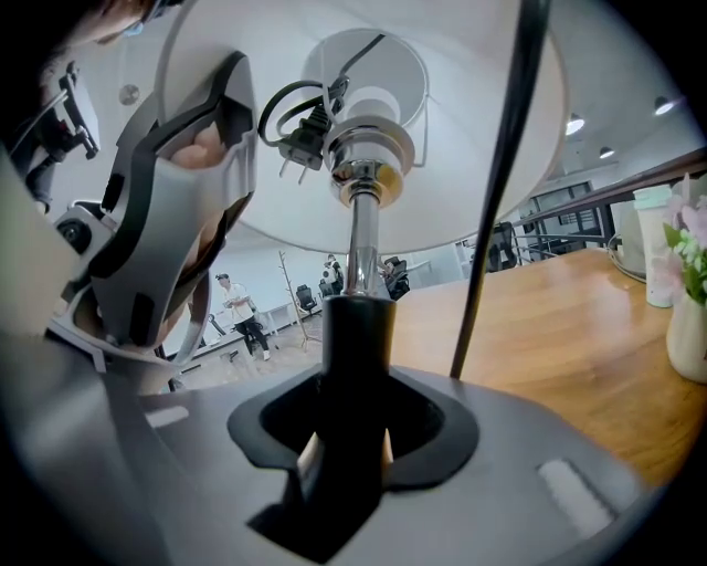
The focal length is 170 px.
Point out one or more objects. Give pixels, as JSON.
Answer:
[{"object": "plug", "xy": [301, 144]}]

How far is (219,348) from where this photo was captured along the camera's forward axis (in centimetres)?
104.3
